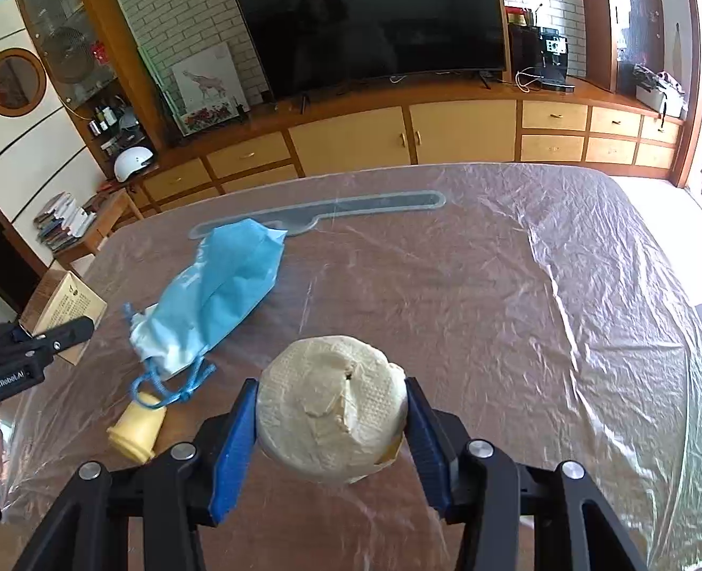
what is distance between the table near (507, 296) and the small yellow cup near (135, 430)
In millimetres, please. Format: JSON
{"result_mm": 260}
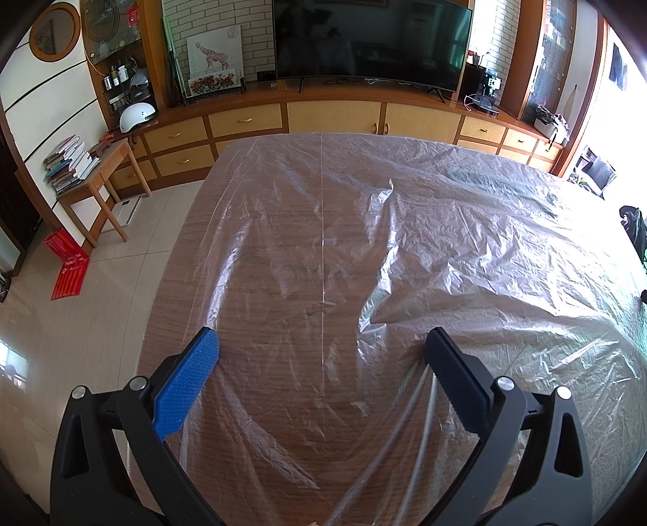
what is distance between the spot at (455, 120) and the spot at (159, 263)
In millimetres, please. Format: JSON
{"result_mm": 1963}
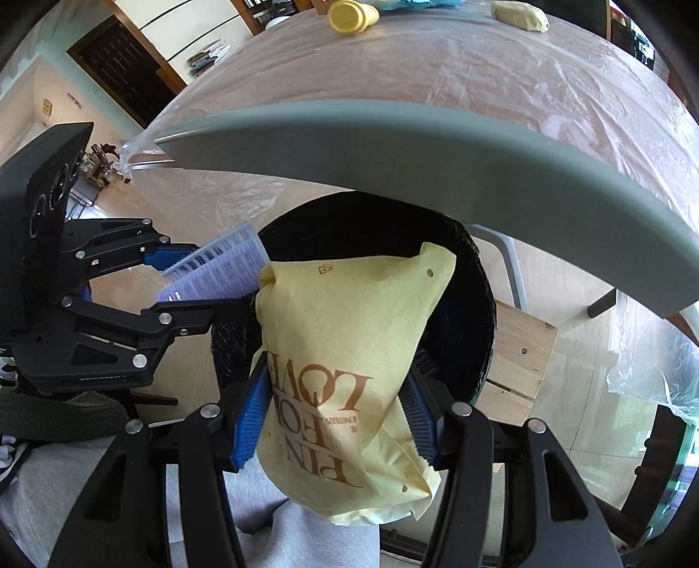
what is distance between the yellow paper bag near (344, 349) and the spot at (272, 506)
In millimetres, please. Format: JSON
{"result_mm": 282}
